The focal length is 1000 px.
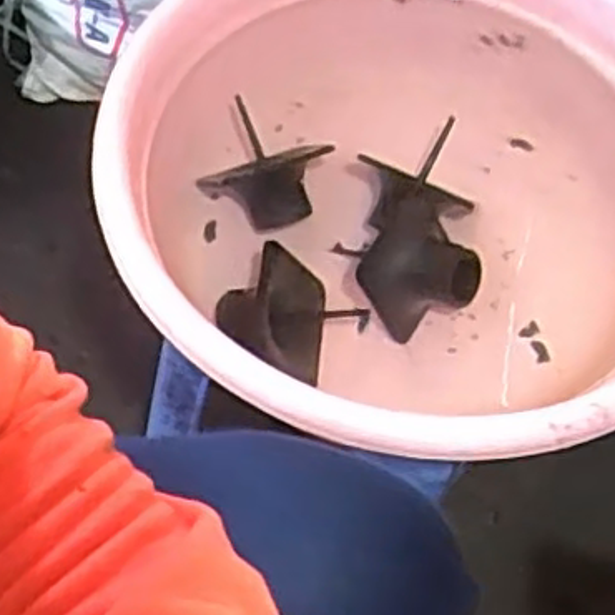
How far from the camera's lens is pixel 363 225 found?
761 mm

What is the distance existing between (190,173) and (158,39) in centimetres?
10.3

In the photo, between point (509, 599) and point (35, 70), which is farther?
point (35, 70)

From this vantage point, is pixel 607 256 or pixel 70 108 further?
pixel 70 108

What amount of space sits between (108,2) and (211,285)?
2.322 feet

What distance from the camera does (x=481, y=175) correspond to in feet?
2.710

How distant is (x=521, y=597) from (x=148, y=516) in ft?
3.070

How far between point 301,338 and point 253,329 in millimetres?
43

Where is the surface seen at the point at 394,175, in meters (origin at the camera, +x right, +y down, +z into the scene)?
(0.064, -0.097, 0.765)

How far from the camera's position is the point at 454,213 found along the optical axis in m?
0.768

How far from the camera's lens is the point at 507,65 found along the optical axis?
32.12 inches

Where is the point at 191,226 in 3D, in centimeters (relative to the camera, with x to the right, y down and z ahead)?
(-8.7, -6.0, 75.0)

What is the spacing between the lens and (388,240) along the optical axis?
72.7 centimetres

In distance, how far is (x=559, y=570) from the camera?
44.29 inches

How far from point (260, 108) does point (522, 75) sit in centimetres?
20.5

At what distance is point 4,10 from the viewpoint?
1.439 meters

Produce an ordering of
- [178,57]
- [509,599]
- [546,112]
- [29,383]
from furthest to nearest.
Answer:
[509,599] > [546,112] > [178,57] > [29,383]

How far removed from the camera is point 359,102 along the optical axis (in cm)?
80.8

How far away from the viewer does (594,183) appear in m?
0.786

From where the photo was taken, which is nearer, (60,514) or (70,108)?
(60,514)

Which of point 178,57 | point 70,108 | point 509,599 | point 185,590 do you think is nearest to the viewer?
point 185,590

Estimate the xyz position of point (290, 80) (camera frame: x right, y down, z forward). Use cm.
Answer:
(-1.5, -17.5, 80.0)

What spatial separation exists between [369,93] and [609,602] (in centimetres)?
62.4
